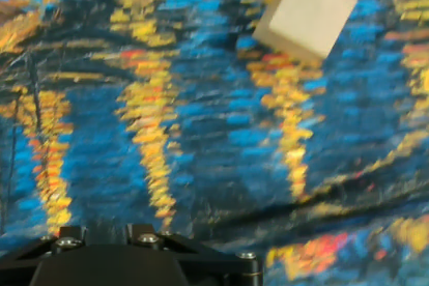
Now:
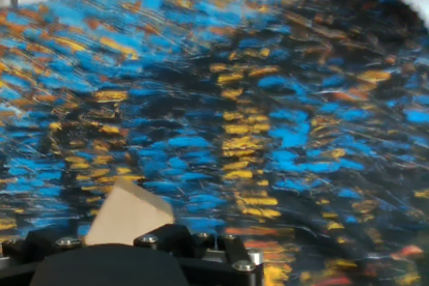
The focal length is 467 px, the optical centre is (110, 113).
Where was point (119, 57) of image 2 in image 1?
out of view
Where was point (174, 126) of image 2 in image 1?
out of view
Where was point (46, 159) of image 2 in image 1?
out of view
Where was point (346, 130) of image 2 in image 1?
out of view
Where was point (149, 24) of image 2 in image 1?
out of view
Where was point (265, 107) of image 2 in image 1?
out of view
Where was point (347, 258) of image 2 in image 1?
out of view
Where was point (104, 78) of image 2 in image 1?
out of view
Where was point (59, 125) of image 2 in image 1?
out of view
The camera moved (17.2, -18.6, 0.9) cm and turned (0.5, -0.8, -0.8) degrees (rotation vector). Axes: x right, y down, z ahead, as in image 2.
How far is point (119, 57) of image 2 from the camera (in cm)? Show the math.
Match in image 1: out of view, so can't triangulate
Depth by eye ≈ 46.8 cm
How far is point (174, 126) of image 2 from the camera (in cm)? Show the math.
Match in image 1: out of view, so can't triangulate
Depth by eye ≈ 46.5 cm
